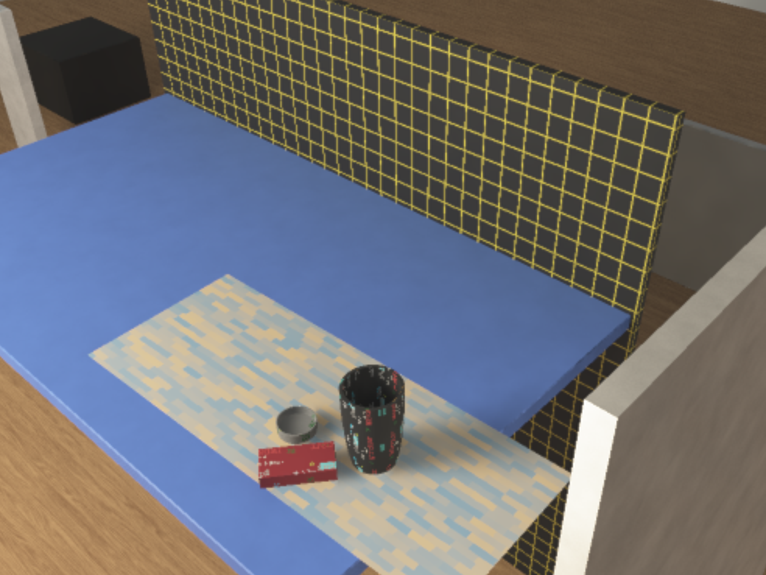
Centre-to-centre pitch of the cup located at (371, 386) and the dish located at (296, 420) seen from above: 4.6 inches
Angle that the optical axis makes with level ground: 37°
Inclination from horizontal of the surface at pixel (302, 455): 0°
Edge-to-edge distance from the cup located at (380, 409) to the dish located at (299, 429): 2.2 inches
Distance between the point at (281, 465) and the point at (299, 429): 3.2 inches
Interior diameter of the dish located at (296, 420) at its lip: 2.1 inches
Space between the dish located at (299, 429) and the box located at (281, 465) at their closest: 0.8 inches
